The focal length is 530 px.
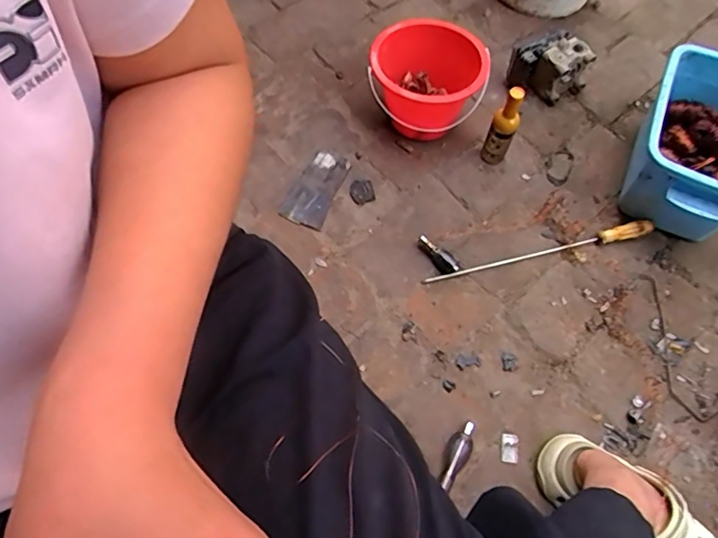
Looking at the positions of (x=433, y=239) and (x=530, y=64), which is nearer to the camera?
(x=433, y=239)

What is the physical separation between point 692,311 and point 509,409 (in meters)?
0.321

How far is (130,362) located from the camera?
0.204 metres

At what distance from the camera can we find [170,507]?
16.8 cm

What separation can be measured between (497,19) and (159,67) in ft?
3.399

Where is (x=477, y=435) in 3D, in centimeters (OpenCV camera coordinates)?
(16.1, 22.6, 71.4)

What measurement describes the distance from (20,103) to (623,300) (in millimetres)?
781

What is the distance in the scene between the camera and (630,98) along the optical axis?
39.23 inches

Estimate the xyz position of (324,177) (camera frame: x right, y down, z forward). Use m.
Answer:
(-0.057, -0.155, 0.908)

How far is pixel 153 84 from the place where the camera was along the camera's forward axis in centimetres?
27.1

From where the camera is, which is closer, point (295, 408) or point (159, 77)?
point (159, 77)

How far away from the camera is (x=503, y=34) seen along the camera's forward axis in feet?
3.611

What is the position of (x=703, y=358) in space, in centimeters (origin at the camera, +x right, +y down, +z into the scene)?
(49.1, 12.8, 72.8)

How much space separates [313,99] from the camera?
101.2 centimetres

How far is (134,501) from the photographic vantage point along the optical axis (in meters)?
0.167

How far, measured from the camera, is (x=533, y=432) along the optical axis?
0.706 metres

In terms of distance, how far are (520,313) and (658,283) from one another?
0.728ft

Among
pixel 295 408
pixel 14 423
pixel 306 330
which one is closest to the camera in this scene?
pixel 14 423

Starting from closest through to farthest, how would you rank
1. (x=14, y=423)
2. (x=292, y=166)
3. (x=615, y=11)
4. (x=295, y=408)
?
(x=14, y=423), (x=295, y=408), (x=292, y=166), (x=615, y=11)

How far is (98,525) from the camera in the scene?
0.526 feet

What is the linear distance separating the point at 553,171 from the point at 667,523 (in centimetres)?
57.1

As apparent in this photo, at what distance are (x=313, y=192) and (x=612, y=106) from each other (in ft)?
1.963

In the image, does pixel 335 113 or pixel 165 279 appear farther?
pixel 335 113
